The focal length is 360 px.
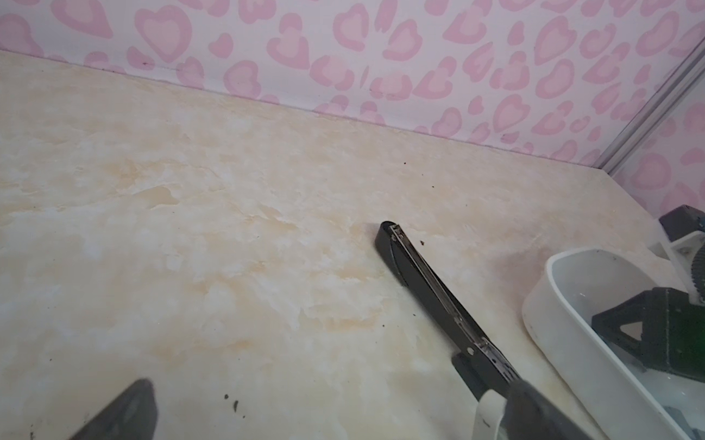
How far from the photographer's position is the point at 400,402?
305mm

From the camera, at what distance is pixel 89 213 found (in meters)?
0.314

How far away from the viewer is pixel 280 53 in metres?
0.535

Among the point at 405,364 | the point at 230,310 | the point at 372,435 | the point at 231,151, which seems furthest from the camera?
the point at 231,151

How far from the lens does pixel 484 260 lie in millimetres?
466

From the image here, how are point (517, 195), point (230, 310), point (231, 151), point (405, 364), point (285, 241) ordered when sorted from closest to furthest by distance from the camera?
point (230, 310)
point (405, 364)
point (285, 241)
point (231, 151)
point (517, 195)

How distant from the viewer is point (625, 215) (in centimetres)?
69.2

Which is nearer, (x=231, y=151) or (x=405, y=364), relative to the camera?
(x=405, y=364)

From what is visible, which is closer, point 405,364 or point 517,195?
point 405,364

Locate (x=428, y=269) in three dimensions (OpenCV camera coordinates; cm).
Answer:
(7.4, 4.5, 37.7)

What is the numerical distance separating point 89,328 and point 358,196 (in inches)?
11.98

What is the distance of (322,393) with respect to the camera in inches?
11.26

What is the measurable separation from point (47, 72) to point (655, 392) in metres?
0.769

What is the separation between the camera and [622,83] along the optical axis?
0.718 metres

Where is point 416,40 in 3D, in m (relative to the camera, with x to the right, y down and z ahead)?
(0.099, -0.268, 0.570)

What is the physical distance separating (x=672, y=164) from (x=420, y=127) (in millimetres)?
503

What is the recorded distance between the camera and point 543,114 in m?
0.726

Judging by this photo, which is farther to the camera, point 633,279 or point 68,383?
point 633,279

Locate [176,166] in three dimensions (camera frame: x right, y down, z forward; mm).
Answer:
(-197, -56, 390)

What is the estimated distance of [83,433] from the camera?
74mm

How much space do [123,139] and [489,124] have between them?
0.622 m

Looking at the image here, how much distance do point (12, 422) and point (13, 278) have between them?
0.329ft

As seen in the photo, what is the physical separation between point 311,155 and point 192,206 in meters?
0.182
